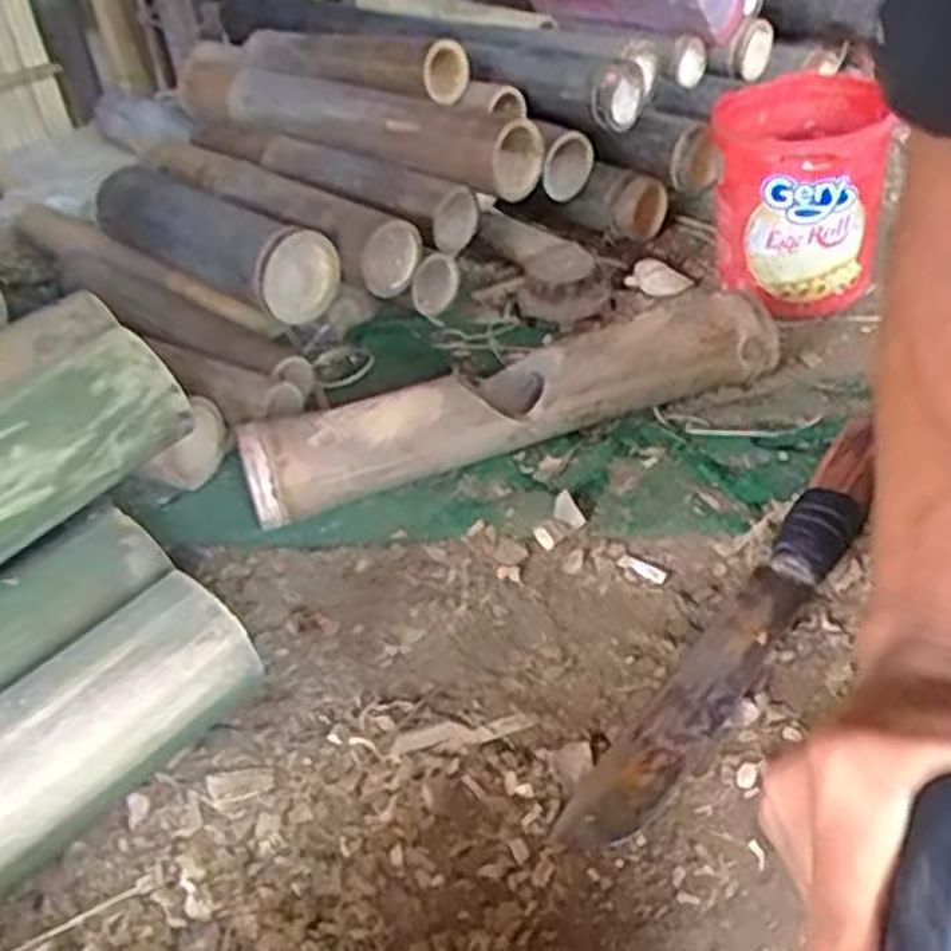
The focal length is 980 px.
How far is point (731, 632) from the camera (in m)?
0.532
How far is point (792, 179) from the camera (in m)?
0.777
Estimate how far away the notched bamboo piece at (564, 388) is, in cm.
70.3
